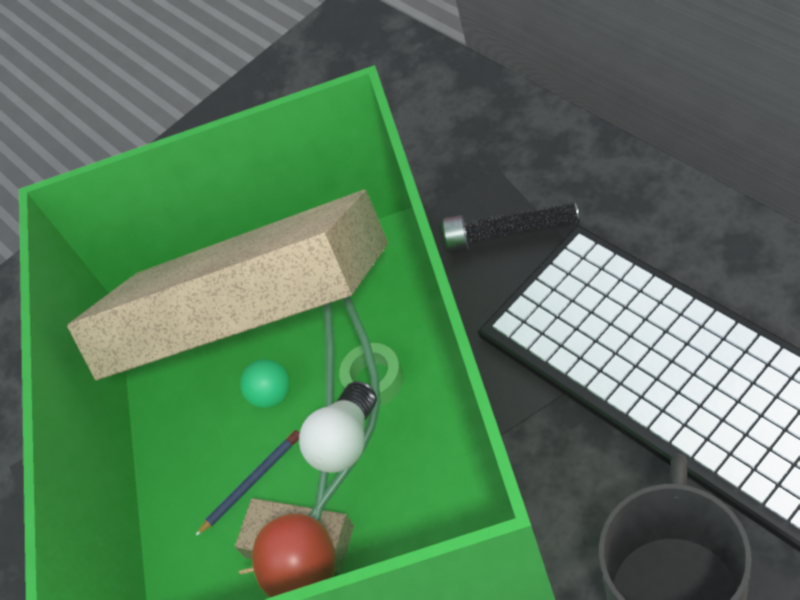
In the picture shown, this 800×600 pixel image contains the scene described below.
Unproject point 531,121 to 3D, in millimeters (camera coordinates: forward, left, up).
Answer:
(968, -124, 168)

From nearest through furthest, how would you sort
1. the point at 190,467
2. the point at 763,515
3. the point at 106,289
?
the point at 763,515 < the point at 190,467 < the point at 106,289

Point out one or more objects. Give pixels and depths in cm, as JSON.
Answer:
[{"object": "bulb", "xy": [338, 429], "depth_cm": 70.0}]

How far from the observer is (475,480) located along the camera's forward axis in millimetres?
776

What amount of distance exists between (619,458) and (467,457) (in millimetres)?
114

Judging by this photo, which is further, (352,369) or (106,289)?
(106,289)

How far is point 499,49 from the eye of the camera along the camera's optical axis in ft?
4.30

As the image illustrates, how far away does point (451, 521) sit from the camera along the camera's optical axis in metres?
0.76

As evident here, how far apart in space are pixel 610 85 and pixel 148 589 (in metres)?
0.75

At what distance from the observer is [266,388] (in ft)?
2.71

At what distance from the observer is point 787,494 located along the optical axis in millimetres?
702

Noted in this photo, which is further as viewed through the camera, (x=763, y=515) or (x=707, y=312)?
(x=707, y=312)

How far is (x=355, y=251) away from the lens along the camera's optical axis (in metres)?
0.73

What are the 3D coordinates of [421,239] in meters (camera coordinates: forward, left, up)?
(0.916, -0.019, 0.054)

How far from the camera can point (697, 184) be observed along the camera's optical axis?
88.5 centimetres

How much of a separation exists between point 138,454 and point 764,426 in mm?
494

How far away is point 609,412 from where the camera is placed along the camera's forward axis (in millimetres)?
768

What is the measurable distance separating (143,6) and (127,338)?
1649 millimetres
